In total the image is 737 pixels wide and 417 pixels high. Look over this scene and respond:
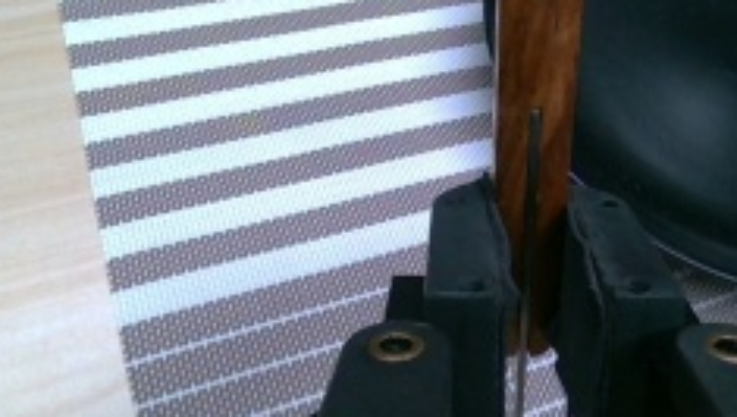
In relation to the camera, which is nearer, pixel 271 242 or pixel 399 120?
pixel 271 242

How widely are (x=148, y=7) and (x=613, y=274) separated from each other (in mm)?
239

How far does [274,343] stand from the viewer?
0.671 ft

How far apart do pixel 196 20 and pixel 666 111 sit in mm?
183

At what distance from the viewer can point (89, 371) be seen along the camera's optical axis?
200 millimetres

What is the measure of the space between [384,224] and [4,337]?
0.112 m

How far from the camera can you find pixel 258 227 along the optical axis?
0.225m

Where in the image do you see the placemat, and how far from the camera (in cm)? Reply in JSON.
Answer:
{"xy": [258, 101], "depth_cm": 25.1}

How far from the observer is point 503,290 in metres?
0.079

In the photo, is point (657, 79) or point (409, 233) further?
point (657, 79)

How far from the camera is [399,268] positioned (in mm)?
218

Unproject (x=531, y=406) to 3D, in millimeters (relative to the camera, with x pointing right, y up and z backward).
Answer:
(48, -58, -196)

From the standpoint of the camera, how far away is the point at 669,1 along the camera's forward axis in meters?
0.276

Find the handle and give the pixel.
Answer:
[544, 7]

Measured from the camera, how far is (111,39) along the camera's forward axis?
0.866 ft

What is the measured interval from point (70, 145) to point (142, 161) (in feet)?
0.079

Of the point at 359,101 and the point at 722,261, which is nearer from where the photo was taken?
the point at 722,261

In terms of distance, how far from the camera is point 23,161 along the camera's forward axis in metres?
0.235

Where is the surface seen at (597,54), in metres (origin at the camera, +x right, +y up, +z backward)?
(0.091, 0.061, -0.259)
